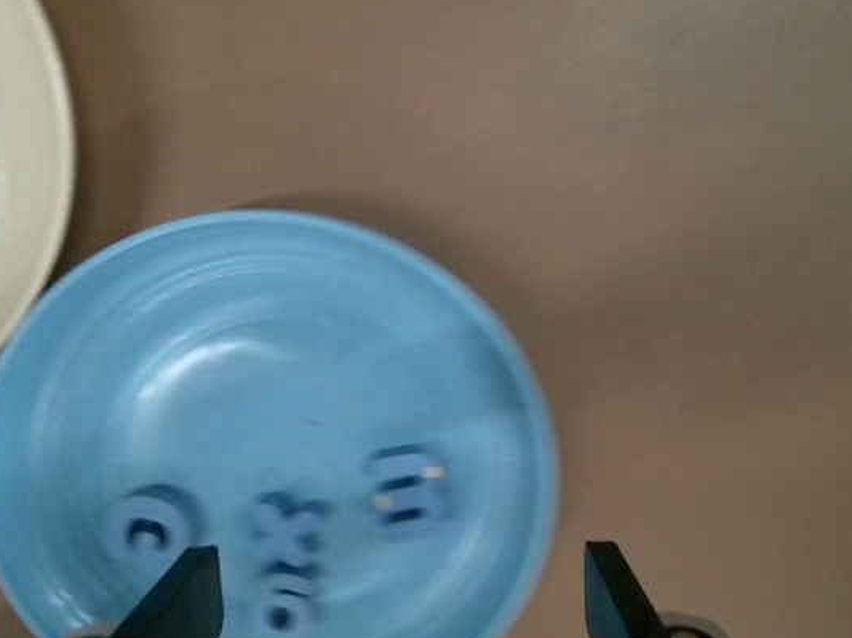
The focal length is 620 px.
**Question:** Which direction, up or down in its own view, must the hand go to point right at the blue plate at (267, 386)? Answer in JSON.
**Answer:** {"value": "up"}

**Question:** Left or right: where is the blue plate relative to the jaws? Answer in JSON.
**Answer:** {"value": "left"}

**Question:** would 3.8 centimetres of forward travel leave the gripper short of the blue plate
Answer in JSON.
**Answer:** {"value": true}

